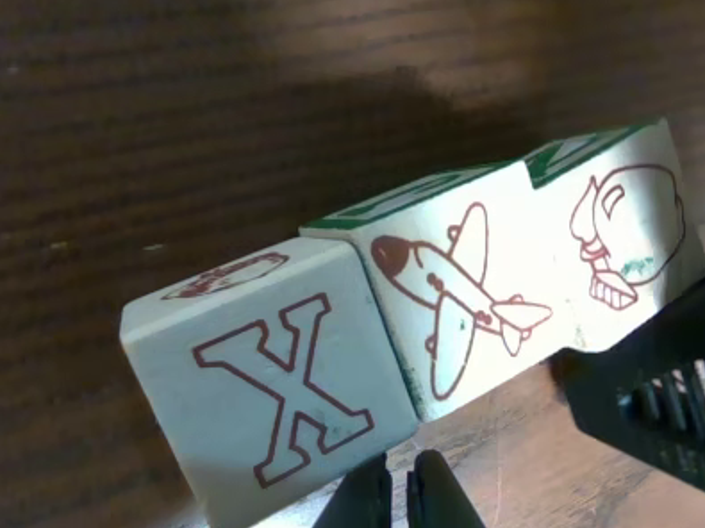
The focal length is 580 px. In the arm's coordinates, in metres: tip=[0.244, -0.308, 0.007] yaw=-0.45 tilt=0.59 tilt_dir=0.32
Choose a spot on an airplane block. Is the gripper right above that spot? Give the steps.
Airplane block: pixel (450, 302)
Going straight down, the gripper lands at: (353, 445)
Gap right in the picture ≈ 0.003 m
Gap up in the picture ≈ 0.030 m
Picture right, in the arm's axes = (cos(yaw), sin(yaw)) = (cos(-0.45), sin(-0.45)) = (0.900, -0.435)
Picture up, in the arm's axes = (-sin(yaw), cos(yaw)) = (0.435, 0.900)
Move = gap right × picture right + gap up × picture up = 0.003 × (0.900, -0.435) + 0.030 × (0.435, 0.900) = (0.016, 0.026) m
Target = tip + move = (0.244, -0.308) + (0.016, 0.026) = (0.260, -0.282) m
Length of the move = √(0.016² + 0.026²) = 0.031 m
Lined up (within 0.02 m)? 0.031 ≥ 0.02, so no
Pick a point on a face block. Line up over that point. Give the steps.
Face block: pixel (620, 241)
Going straight down, the gripper lands at: (353, 445)
Gap right in the picture ≈ 0.034 m
Gap up in the picture ≈ 0.040 m
Picture right, in the arm's axes = (cos(yaw), sin(yaw)) = (cos(-0.45), sin(-0.45)) = (0.900, -0.435)
Picture up, in the arm's axes = (-sin(yaw), cos(yaw)) = (0.435, 0.900)
Move = gap right × picture right + gap up × picture up = 0.034 × (0.900, -0.435) + 0.040 × (0.435, 0.900) = (0.048, 0.021) m
Target = tip + move = (0.244, -0.308) + (0.048, 0.021) = (0.292, -0.287) m
Length of the move = √(0.048² + 0.021²) = 0.052 m
Already lined up (within 0.02 m)? 0.052 ≥ 0.02, so no
